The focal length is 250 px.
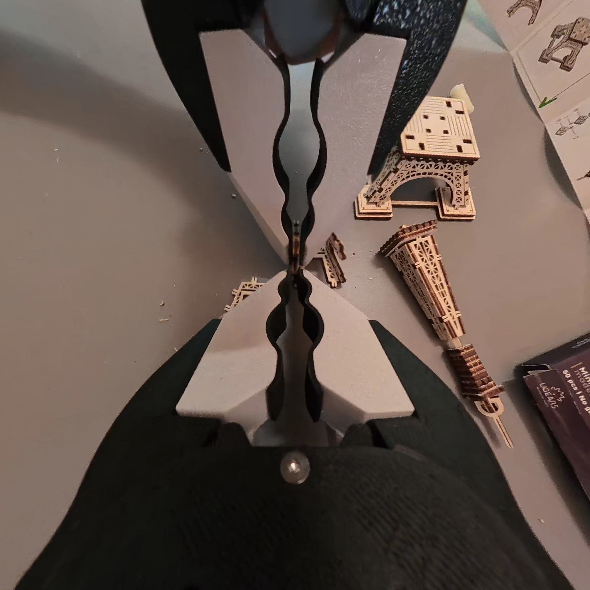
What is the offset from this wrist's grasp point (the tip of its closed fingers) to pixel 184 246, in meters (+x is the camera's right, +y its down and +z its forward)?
(-0.071, -0.017, 0.007)

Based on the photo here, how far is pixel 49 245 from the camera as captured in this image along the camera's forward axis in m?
0.16

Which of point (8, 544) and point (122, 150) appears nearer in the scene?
point (8, 544)

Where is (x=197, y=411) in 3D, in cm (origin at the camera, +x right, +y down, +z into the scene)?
(-2.5, 3.0, 6.4)

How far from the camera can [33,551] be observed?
0.371 ft

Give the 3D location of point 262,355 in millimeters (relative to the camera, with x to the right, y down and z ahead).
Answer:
(-10, 19, 79)

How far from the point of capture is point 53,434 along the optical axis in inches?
5.00

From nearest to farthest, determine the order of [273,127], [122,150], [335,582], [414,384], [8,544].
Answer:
[335,582] < [414,384] < [273,127] < [8,544] < [122,150]

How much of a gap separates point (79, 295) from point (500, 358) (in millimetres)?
254

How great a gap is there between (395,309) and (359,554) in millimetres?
130

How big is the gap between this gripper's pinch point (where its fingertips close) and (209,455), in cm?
11.3

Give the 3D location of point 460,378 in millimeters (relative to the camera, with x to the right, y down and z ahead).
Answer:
(94, 48, 141)

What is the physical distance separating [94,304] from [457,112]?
25.1cm

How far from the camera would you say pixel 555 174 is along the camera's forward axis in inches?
7.43

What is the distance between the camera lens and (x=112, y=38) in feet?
0.69

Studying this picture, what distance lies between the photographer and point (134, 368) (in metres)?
0.14

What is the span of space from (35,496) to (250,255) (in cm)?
16.1

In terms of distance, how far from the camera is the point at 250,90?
0.08 m

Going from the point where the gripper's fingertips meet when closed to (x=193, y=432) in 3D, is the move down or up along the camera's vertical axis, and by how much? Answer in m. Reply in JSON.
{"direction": "down", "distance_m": 0.047}

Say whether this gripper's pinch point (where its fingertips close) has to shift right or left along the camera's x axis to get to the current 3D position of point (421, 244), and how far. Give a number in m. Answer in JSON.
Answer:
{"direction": "right", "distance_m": 0.073}

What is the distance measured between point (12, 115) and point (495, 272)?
1.188ft

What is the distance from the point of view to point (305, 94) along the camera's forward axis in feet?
0.66

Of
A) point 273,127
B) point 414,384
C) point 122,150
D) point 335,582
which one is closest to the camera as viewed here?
point 335,582

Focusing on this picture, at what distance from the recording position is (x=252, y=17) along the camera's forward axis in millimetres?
74

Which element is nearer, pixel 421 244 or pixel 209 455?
pixel 209 455

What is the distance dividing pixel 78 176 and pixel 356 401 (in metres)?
0.23
